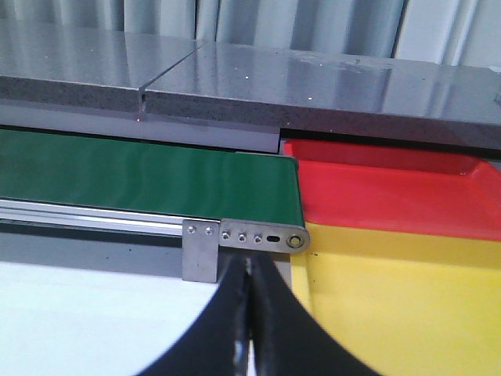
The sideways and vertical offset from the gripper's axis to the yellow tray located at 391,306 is 5.0 inches right and 6.4 inches down.
